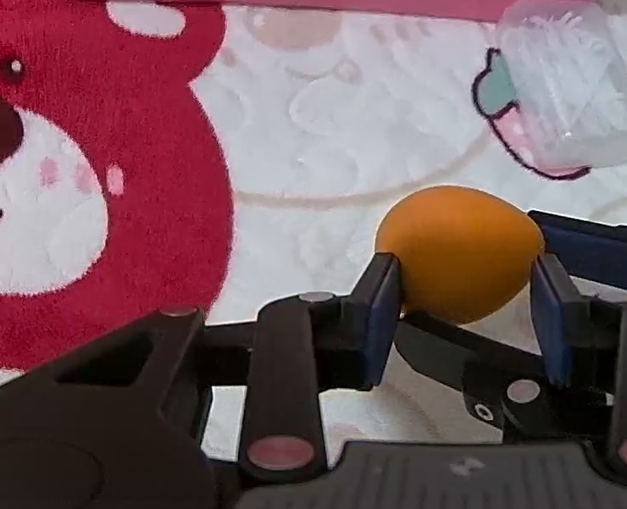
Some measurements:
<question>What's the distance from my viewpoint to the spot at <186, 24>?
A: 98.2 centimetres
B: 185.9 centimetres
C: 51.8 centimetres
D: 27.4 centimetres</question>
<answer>D</answer>
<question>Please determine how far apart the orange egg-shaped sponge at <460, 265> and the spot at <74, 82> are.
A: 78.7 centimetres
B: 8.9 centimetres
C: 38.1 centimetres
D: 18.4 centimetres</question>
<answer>D</answer>
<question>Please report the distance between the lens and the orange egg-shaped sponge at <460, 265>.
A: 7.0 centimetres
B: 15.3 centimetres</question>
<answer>B</answer>
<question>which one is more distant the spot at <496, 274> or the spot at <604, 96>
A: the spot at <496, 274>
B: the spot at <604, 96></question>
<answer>B</answer>
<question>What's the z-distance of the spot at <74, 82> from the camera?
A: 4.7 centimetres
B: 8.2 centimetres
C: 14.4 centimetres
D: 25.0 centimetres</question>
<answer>D</answer>
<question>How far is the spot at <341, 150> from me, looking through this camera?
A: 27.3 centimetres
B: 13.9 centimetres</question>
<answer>A</answer>
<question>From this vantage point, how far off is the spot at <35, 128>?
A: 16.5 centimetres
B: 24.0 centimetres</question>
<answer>B</answer>
